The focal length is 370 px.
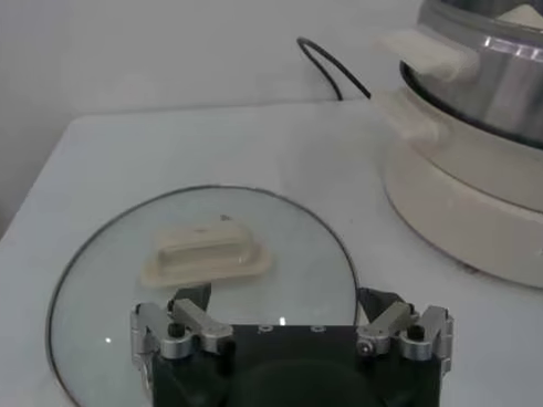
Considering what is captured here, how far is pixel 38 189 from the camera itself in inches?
18.08

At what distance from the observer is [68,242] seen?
1.289ft

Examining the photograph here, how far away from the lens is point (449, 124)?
317 mm

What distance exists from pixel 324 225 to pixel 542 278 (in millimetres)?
212

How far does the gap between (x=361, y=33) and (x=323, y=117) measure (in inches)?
5.66

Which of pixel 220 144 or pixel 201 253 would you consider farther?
pixel 220 144

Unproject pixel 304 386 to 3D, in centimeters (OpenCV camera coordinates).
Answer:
(1.1, 6.2, 12.2)

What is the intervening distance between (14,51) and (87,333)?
1.472 feet

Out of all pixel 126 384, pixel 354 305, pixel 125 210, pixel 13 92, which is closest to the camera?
pixel 126 384

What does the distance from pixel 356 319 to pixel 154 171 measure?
12.61 inches

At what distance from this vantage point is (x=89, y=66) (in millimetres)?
551

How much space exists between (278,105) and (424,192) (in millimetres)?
339

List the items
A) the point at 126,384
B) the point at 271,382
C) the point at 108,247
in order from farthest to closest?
the point at 108,247, the point at 126,384, the point at 271,382

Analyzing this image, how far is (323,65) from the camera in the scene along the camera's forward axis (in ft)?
2.013

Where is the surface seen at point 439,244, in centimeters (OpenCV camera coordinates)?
(17.6, 4.3, 38.2)

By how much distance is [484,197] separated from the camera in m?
0.329

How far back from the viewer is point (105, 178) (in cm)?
47.6

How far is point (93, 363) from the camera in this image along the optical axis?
29.1 cm

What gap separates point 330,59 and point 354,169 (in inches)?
6.49

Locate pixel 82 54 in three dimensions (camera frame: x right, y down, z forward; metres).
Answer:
(-0.284, -0.223, 0.538)

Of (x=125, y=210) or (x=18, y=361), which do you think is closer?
(x=18, y=361)

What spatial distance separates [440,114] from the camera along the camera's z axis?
319mm

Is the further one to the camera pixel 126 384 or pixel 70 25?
pixel 70 25
